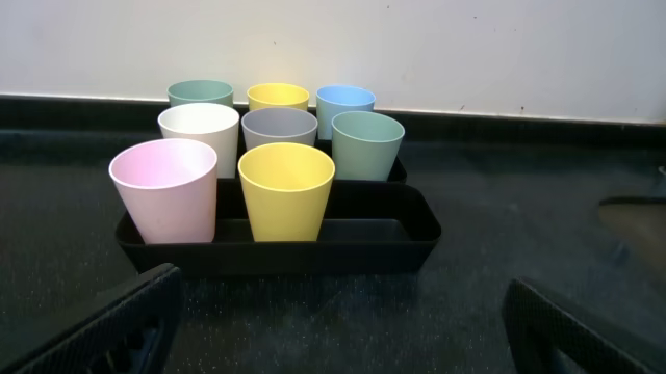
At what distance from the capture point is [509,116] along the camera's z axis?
0.52 meters

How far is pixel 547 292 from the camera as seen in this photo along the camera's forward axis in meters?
0.08

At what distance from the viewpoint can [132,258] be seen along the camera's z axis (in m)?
0.26

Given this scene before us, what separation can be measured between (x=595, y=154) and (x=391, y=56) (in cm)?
38.6

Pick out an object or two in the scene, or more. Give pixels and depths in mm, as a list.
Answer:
- yellow cup (286, 192): 241 mm
- tray (311, 255): 271 mm
- pink cup (164, 192): 232 mm

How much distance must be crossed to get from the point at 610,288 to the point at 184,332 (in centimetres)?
36.3

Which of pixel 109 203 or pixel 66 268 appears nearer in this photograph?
pixel 66 268

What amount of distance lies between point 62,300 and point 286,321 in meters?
0.17

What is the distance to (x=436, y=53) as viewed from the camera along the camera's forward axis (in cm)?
45.3

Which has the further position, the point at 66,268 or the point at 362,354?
the point at 66,268

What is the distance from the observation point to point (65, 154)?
1.370ft

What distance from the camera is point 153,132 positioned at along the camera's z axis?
1.546 ft

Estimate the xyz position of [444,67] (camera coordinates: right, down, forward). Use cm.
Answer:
(16.5, -16.7, 46.4)

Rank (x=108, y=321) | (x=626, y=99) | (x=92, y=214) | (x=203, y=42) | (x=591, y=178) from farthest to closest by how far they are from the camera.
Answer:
(x=626, y=99) → (x=591, y=178) → (x=203, y=42) → (x=92, y=214) → (x=108, y=321)

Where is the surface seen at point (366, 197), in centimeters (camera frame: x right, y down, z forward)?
(4.1, 1.0, 33.5)

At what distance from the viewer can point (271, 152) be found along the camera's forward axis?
29.2 centimetres

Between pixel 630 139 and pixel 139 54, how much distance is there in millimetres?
762

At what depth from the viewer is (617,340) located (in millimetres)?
63
